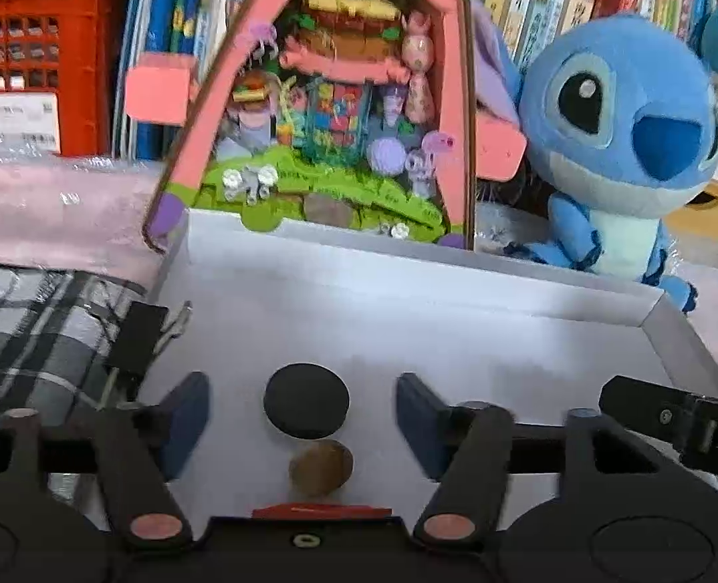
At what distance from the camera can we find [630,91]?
22.4cm

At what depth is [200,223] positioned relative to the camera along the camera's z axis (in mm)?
232

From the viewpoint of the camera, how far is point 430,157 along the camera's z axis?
0.24 meters

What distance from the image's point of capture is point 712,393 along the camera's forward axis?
0.766 ft

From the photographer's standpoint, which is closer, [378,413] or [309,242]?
[378,413]

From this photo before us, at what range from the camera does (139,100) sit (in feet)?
0.79

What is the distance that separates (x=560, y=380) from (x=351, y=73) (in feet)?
0.61

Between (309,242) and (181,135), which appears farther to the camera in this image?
(309,242)

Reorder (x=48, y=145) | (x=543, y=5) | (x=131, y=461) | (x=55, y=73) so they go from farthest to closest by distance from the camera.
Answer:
(x=543, y=5) → (x=48, y=145) → (x=55, y=73) → (x=131, y=461)

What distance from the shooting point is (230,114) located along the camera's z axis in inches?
9.18

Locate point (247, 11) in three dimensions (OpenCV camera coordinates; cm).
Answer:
(-4.5, -11.8, 18.3)

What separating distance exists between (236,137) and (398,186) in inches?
3.45

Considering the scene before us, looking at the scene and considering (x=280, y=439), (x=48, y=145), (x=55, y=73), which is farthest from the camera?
(x=48, y=145)

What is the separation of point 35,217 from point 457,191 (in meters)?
0.23

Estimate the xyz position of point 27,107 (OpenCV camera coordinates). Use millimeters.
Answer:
(-226, -125, 271)

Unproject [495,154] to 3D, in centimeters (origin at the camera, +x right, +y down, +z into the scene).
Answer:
(8.1, -7.9, 27.7)

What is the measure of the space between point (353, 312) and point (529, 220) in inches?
7.26

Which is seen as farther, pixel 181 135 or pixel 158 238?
pixel 158 238

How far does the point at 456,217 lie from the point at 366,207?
5.0cm

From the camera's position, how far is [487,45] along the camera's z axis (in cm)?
26.9

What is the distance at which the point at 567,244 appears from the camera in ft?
0.97

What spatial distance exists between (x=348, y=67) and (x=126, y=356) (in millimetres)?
165

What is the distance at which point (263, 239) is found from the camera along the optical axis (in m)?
0.24
